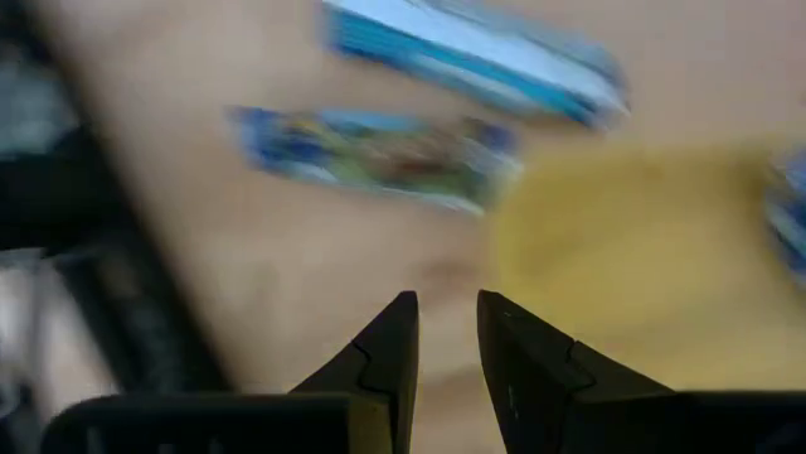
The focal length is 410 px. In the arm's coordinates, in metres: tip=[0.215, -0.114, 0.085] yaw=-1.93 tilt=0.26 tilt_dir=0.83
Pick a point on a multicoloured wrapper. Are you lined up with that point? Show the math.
Multicoloured wrapper: at (443, 163)
Going straight down, the gripper lands at: (475, 223)
Gap right in the image ≈ -0.016 m
Gap up in the image ≈ 0.029 m
Image right, in the arm's axes = (cos(yaw), sin(yaw)) = (cos(-1.93), sin(-1.93)) = (-0.352, -0.936)
Image up, in the arm's axes = (-sin(yaw), cos(yaw)) = (0.936, -0.352)
Move = gap right * image right + gap up * image up = -0.016 * (-0.352, -0.936) + 0.029 * (0.936, -0.352) = (0.033, 0.005) m
New position = tip + move = (0.215, -0.114) + (0.033, 0.005) = (0.248, -0.109) m
Distance to move = sqrt(0.033^2 + 0.005^2) = 0.033 m
Lined up (within 0.02 m)? 0.033 >= 0.02, so no
